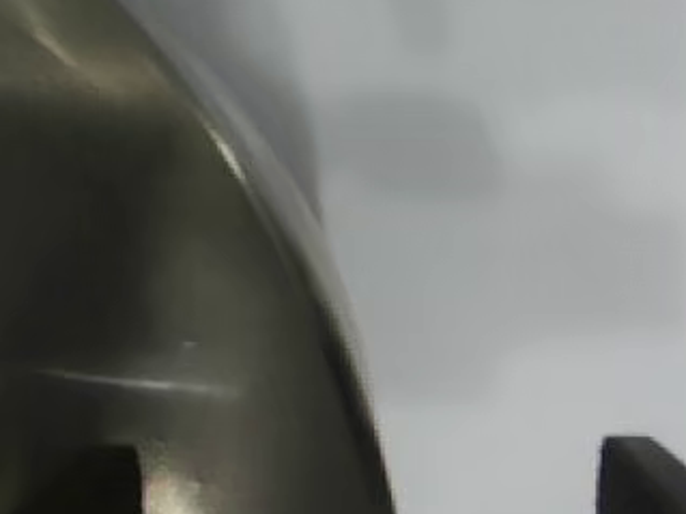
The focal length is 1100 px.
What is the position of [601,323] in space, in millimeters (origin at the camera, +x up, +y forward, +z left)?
(-12, 202, -47)

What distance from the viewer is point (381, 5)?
0.670 ft

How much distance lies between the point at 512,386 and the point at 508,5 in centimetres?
7.0

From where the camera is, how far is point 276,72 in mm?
209

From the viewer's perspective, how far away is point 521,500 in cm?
20.9

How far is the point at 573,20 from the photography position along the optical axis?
0.198 meters

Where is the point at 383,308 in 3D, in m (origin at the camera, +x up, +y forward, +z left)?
(-0.010, 0.210, -0.008)

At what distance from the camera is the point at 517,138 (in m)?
0.202

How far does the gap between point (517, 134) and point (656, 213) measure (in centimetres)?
2.9

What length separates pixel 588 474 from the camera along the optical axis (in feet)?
0.676

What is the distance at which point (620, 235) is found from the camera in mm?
200

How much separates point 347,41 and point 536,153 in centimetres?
4.1

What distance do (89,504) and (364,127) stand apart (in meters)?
0.118

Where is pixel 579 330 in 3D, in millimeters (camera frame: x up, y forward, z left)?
(-13, 203, -44)

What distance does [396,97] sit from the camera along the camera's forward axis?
20.5 cm

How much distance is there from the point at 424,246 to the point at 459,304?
0.013 metres

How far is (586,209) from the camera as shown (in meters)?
0.201
